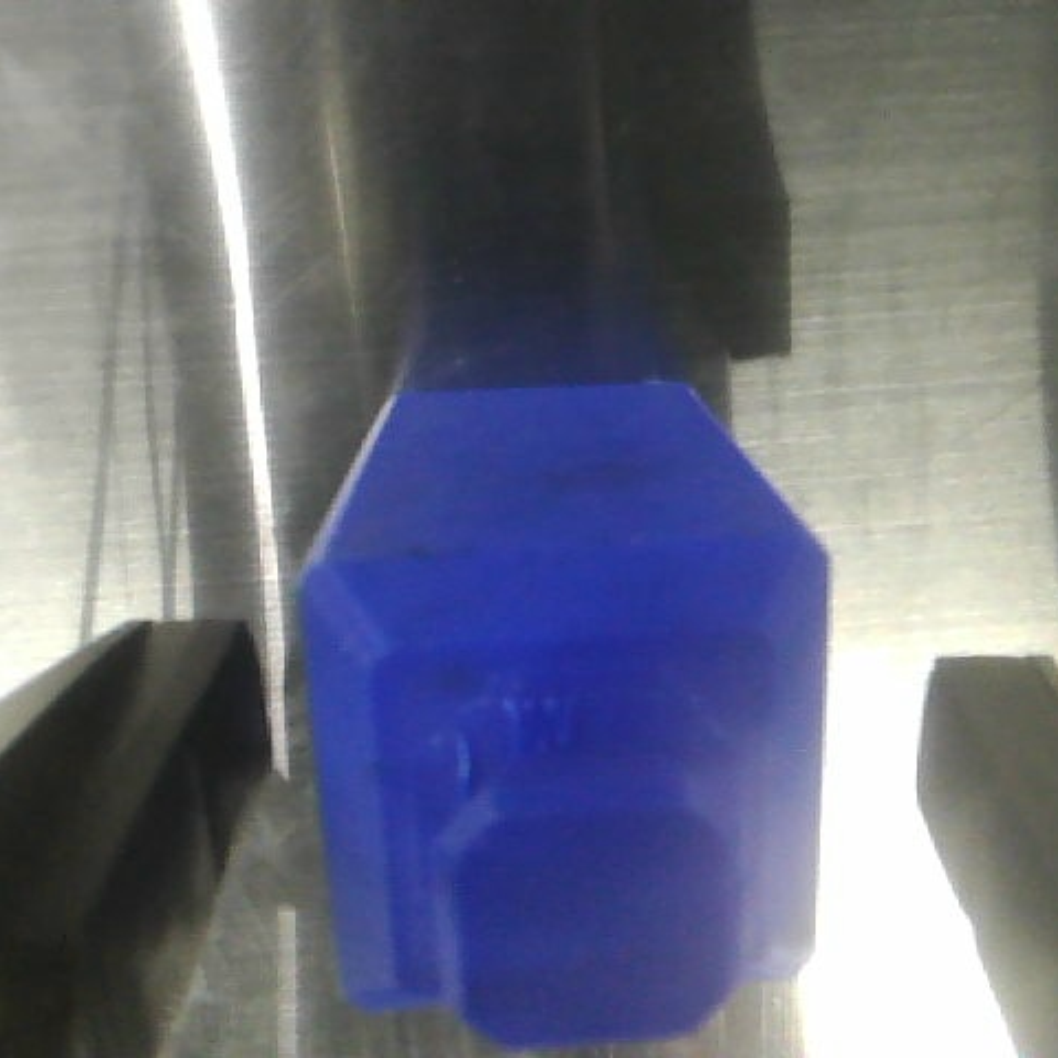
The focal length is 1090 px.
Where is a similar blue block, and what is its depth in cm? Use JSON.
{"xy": [563, 596], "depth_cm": 8.6}
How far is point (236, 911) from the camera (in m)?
0.169
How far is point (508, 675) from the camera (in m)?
0.085
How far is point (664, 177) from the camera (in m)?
0.141
